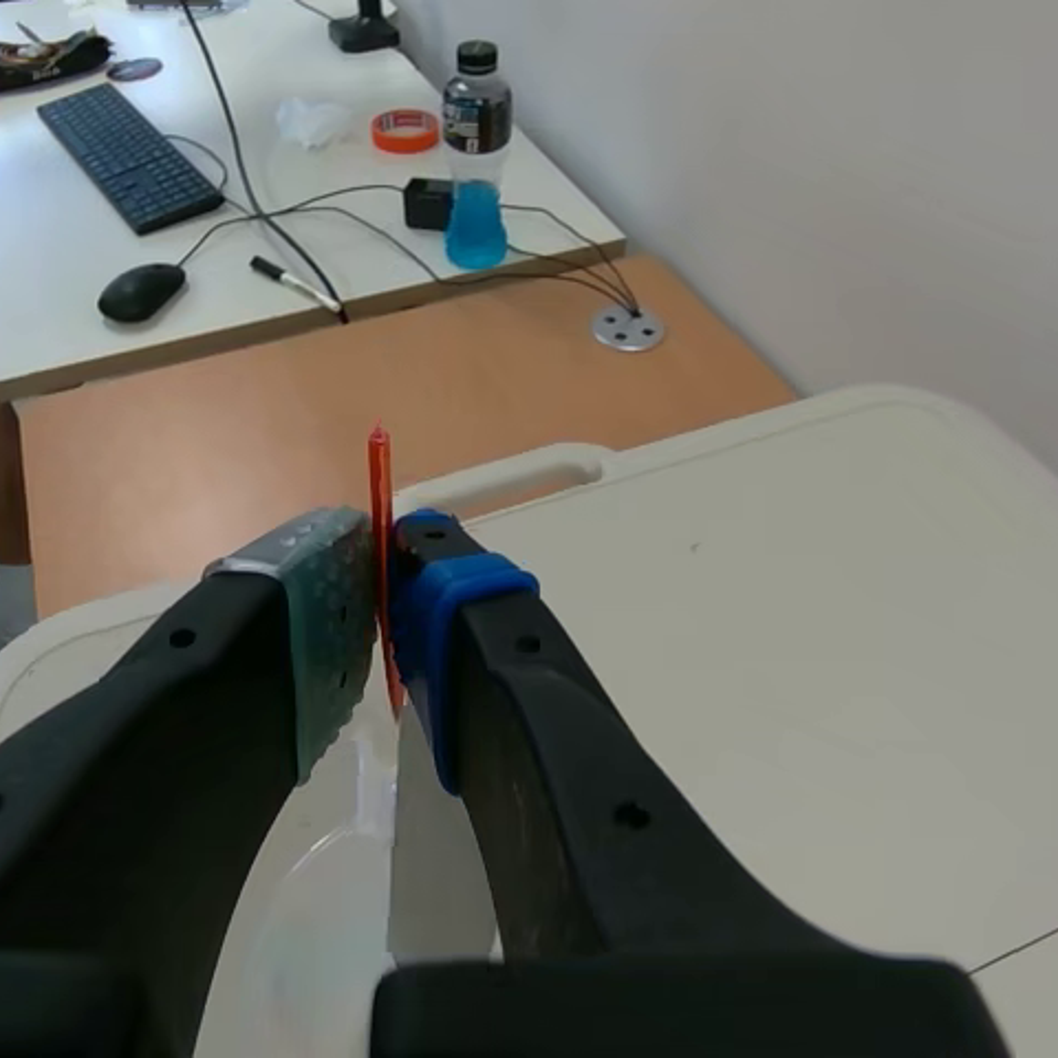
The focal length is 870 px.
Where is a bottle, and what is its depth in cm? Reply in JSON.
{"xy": [479, 122], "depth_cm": 82.6}
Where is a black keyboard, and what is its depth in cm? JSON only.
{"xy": [155, 188], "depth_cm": 104.4}
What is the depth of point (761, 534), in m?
0.422
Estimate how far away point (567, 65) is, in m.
1.044
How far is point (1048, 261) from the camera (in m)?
0.551
